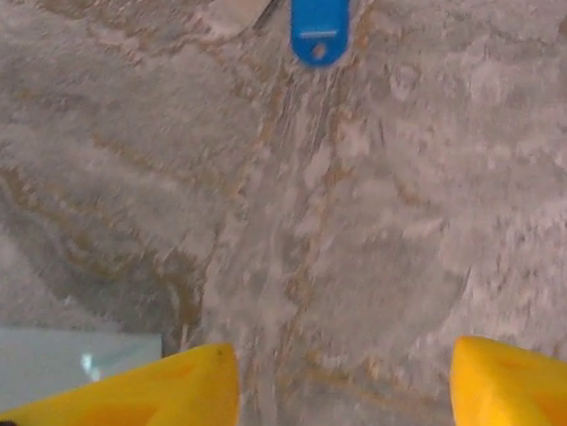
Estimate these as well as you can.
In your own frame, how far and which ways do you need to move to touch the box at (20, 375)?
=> Left 14.3 cm, then down 10.9 cm, then forward 9.9 cm.
